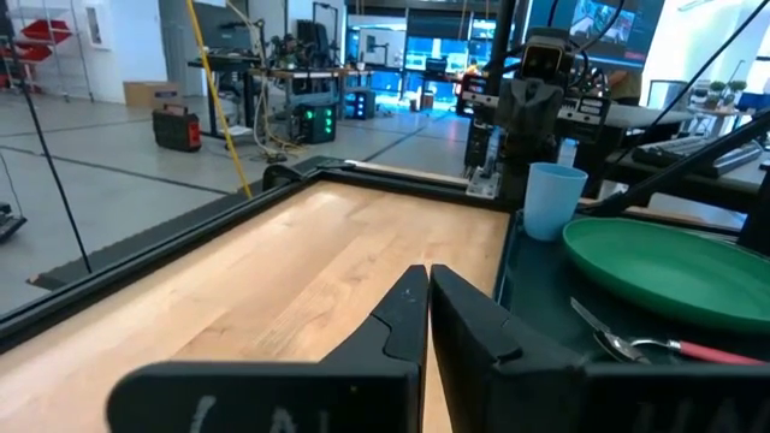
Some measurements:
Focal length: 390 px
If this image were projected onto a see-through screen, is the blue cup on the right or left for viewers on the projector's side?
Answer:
right
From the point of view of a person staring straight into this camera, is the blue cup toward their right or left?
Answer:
left
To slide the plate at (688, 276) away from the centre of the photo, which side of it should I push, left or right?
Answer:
left
